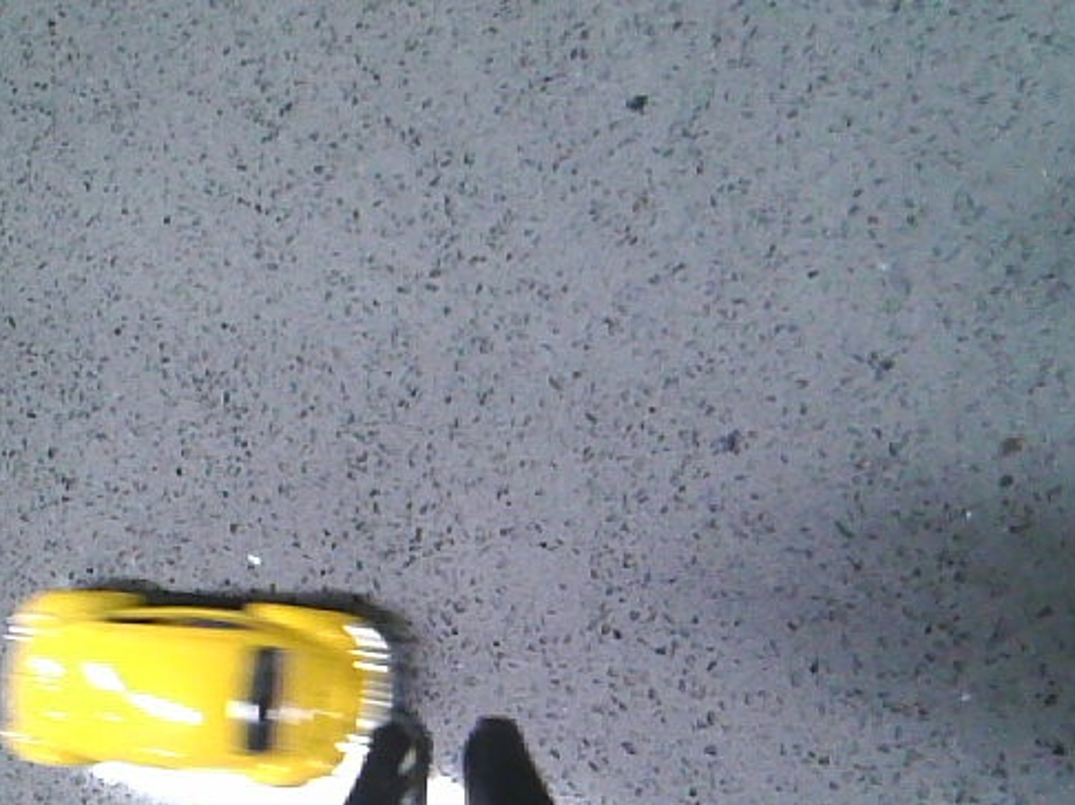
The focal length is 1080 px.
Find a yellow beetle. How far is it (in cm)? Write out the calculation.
Pixel: (257, 691)
Opposite edges: (191, 766), (204, 607)
Size in the image = sqrt((204 - 191)**2 + (766 - 607)**2) = 160 px
True size ~ 4.1 cm
Depth = focal length * true size / size in the image = 1080 * 4.1 / 160 = 27.7 cm
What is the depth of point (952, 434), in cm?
24.9
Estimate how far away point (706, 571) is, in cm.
26.3
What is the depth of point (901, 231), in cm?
25.8
